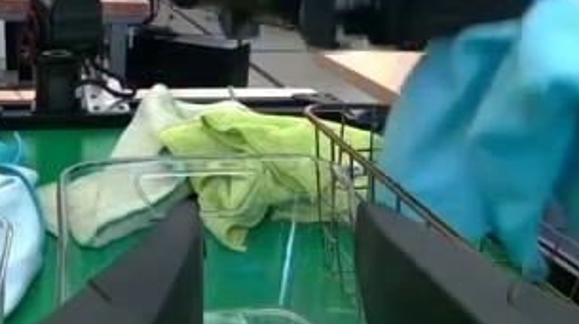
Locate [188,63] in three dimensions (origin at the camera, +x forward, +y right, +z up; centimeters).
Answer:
(252.2, -42.4, 41.1)

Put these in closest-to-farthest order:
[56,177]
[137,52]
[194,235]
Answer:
1. [194,235]
2. [56,177]
3. [137,52]

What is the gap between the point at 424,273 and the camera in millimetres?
80

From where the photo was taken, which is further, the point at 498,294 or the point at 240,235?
the point at 240,235

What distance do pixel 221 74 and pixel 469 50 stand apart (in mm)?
2233

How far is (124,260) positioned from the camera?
0.080m

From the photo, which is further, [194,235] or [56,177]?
[56,177]

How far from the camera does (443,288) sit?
0.248 feet

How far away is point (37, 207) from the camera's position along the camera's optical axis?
0.450 metres

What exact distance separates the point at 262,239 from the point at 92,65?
384 mm

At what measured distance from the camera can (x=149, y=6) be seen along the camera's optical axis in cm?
216.7

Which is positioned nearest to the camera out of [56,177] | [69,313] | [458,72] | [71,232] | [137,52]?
[69,313]

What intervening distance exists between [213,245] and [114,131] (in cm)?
28.7

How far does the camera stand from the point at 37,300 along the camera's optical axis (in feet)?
1.312

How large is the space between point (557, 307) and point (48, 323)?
5.5 cm

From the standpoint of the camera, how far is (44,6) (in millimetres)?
658

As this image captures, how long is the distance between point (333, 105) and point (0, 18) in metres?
1.607

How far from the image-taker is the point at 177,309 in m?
0.076

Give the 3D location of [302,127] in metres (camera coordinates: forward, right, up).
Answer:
(0.595, 0.011, 0.033)

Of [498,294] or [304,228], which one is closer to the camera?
[498,294]

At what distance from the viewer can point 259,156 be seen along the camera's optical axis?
21.60 inches

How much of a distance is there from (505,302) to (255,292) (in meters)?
0.390

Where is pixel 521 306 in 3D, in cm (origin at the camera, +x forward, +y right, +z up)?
(7.2, 2.5, -1.6)
